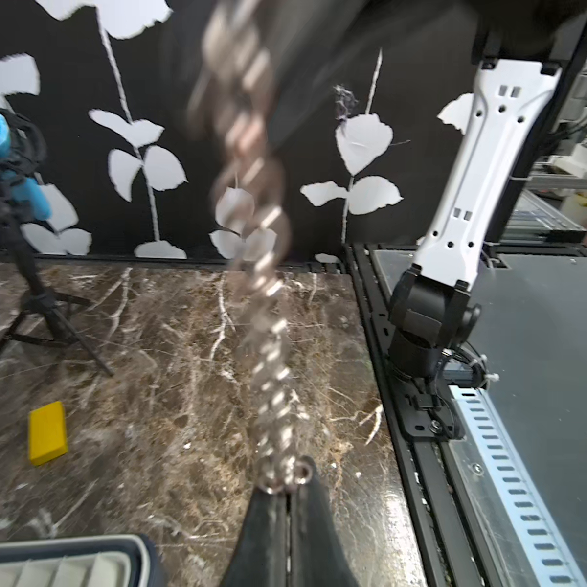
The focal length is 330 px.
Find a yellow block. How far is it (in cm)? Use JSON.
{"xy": [48, 431], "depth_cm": 35.4}
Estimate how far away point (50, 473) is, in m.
0.334
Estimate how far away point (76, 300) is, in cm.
51.0
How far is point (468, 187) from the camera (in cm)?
31.5
